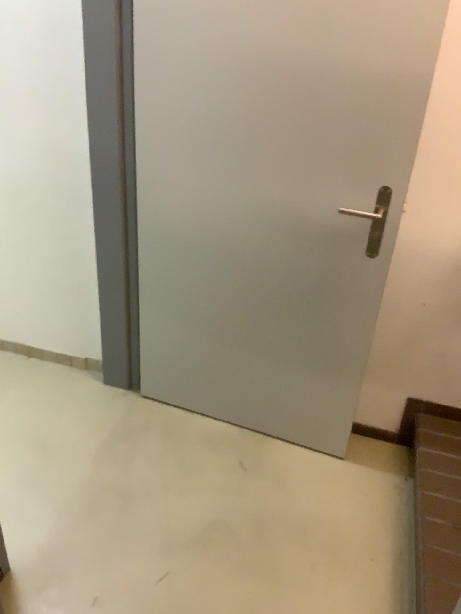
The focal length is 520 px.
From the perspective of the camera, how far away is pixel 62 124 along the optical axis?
197 centimetres

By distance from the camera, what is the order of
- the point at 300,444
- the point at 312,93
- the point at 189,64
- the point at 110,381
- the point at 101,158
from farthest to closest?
the point at 110,381
the point at 300,444
the point at 101,158
the point at 189,64
the point at 312,93

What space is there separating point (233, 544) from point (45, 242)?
1.44 meters

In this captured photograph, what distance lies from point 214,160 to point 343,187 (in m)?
0.44

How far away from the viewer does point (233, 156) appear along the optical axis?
1.70m

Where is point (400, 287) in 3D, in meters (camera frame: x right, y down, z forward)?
(0.62, -0.05, 1.88)

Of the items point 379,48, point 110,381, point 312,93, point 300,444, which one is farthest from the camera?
point 110,381

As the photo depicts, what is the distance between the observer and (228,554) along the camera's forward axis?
1.64 metres

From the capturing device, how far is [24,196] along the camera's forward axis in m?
2.16

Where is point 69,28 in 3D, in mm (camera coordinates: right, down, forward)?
(-561, -954, 1809)

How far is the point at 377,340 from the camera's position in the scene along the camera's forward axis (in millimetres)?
1995

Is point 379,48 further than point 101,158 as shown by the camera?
No

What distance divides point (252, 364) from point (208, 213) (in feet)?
2.04

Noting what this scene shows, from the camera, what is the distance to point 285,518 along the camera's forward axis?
5.84 feet

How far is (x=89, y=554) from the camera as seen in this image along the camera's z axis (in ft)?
5.30

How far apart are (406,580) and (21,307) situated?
6.38ft

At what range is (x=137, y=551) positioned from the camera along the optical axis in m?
1.63

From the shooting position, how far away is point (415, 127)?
1.50 meters

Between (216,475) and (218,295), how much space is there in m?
0.68

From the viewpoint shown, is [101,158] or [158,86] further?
[101,158]

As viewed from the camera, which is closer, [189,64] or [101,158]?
[189,64]

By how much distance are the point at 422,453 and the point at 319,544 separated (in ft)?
1.64

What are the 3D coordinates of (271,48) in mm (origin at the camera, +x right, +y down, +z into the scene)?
(123, -745, 1520)
